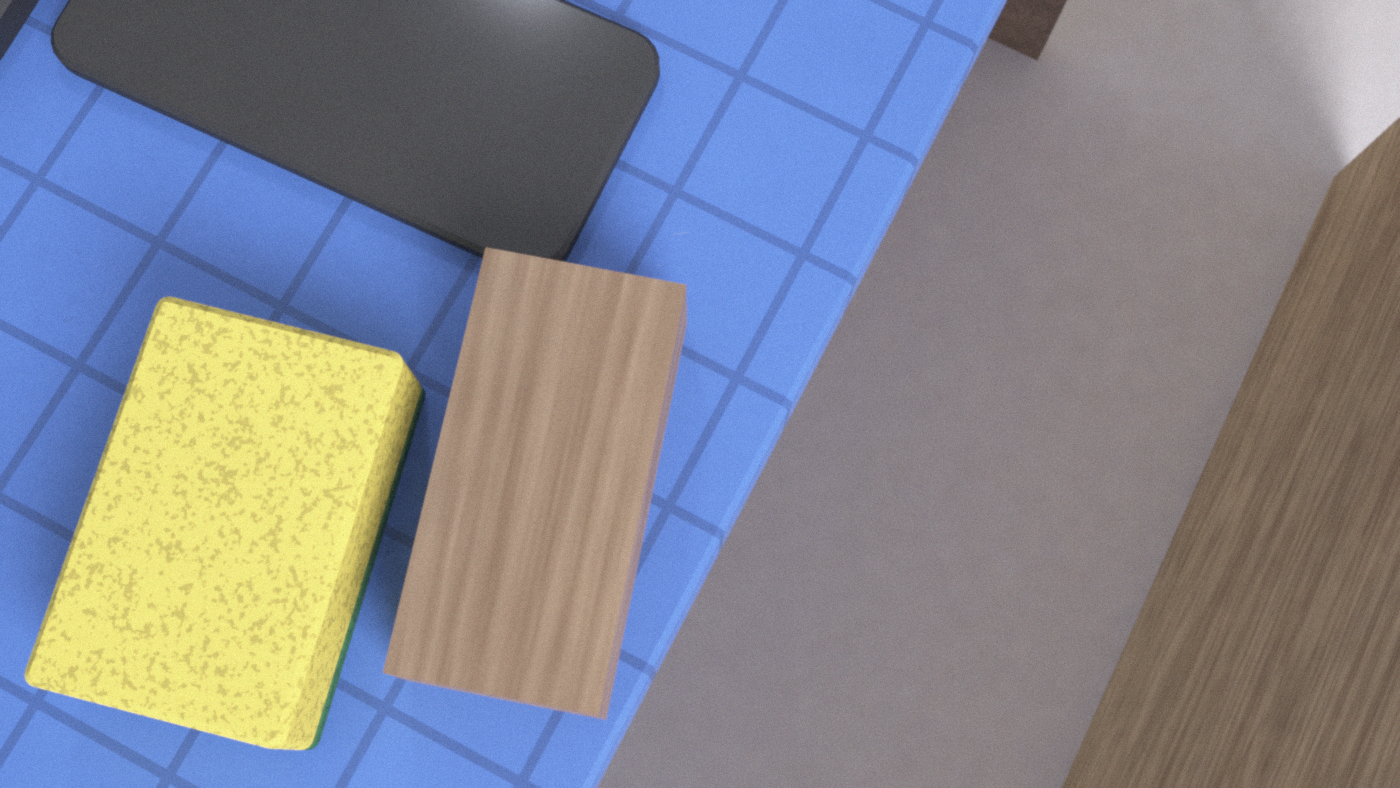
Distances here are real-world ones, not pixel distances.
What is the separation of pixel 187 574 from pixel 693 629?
955mm

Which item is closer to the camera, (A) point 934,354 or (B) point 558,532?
(B) point 558,532

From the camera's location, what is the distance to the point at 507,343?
0.359 metres

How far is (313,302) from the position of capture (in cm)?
39.7

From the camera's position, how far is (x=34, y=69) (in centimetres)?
41.3

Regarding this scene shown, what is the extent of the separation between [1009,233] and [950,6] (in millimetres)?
975

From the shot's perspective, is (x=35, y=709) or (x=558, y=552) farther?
(x=35, y=709)

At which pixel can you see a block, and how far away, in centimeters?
(541, 485), 35.1 centimeters

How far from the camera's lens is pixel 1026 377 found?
1.335 metres

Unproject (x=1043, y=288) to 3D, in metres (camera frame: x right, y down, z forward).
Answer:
(0.316, -0.097, 1.356)

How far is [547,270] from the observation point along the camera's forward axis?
1.194 feet

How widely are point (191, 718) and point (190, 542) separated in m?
0.041

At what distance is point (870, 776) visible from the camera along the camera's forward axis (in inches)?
49.16

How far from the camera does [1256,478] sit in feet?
3.722

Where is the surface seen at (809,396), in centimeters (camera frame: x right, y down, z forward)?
(9.9, 0.2, 133.0)

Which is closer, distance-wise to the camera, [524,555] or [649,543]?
[524,555]

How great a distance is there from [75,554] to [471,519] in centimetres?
9.3

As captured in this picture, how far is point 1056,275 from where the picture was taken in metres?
1.360
